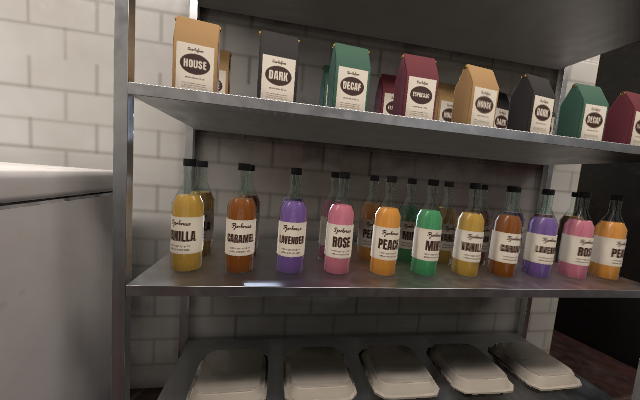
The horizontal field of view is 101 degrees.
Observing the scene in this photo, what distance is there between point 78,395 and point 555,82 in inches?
79.32

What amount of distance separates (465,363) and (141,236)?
49.59 inches

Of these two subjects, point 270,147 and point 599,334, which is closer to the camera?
point 270,147

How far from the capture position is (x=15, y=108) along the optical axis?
2.851 feet

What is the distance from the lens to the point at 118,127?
526mm

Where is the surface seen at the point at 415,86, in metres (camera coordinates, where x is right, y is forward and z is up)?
(0.246, 0.677, 0.293)

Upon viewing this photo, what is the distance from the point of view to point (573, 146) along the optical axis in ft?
2.30

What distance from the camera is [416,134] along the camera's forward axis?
70.3 cm

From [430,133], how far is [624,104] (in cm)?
69.2

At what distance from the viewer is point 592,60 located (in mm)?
1196

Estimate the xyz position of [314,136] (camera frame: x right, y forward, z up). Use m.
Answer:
(-0.019, 0.889, 0.215)

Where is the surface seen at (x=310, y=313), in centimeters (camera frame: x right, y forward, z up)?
(-4.0, 110.7, -47.9)

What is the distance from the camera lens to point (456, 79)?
1102mm

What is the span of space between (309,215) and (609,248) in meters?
1.01

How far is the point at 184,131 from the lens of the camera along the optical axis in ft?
3.14

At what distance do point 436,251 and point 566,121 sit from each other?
1.915 feet

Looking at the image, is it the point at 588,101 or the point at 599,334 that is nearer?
the point at 588,101

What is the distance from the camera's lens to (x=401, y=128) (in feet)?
2.10

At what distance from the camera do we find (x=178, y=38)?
582mm

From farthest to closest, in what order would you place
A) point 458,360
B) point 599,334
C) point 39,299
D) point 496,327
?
point 599,334
point 496,327
point 458,360
point 39,299

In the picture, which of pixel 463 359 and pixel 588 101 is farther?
pixel 463 359

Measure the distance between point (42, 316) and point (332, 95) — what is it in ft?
2.59

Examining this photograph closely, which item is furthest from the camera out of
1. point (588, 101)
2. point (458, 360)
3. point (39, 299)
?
point (458, 360)
